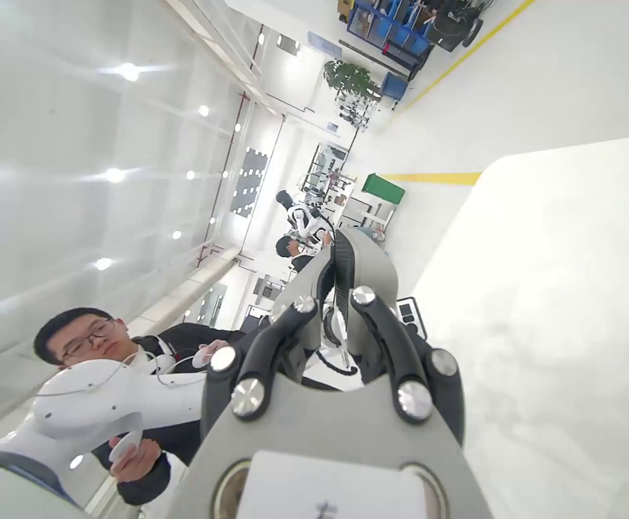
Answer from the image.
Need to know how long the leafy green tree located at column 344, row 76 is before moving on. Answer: I'd put the leafy green tree located at column 344, row 76 at 117.8 cm.
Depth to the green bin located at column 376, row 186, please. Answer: About 264.1 cm from the camera.
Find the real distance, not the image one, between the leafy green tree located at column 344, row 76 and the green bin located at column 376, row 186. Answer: It's about 353.5 cm.
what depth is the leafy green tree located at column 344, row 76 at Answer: Looks like 467.0 cm.
